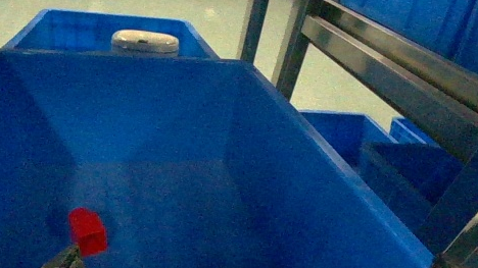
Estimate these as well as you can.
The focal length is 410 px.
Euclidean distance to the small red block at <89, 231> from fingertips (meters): 0.389
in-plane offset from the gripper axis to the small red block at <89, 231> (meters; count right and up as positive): [-0.157, -0.217]
